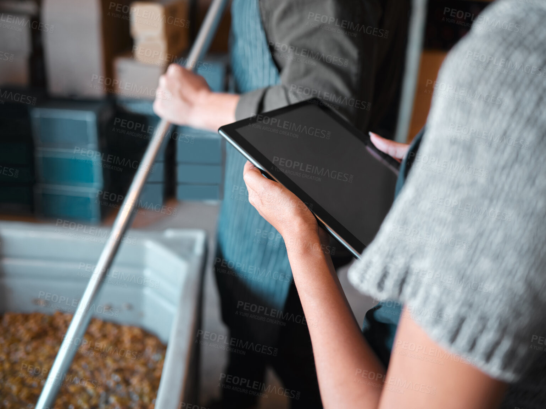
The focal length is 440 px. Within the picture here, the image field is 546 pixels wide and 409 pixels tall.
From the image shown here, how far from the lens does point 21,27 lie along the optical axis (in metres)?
1.76

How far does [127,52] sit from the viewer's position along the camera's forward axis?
2.01 metres

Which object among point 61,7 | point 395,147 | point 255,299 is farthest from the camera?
point 61,7

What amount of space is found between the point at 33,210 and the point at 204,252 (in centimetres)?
129

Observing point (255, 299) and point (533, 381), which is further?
point (255, 299)

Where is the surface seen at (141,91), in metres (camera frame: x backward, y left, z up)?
(-1.91, 0.56, 0.49)

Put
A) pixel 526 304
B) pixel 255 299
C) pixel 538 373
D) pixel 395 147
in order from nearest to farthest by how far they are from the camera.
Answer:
pixel 526 304 < pixel 538 373 < pixel 395 147 < pixel 255 299

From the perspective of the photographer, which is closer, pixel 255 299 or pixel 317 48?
pixel 317 48

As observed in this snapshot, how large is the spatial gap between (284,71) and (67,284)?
0.70 meters

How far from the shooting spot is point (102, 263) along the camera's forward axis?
2.31ft

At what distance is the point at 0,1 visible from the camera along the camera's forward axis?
190cm

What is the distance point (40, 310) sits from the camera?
1.03 metres

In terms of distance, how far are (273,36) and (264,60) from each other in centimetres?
5

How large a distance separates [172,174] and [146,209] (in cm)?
21

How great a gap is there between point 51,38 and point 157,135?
1330 mm

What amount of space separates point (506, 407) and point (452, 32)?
2.18 meters

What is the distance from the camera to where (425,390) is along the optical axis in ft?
0.93

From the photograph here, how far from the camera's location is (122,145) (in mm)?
1967

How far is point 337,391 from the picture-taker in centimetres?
38

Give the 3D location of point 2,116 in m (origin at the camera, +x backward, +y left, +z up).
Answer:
(-1.74, 1.06, 0.35)

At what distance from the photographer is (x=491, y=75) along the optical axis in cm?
23

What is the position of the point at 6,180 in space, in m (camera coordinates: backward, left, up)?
(-1.83, 1.10, 0.10)

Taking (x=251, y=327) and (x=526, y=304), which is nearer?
(x=526, y=304)
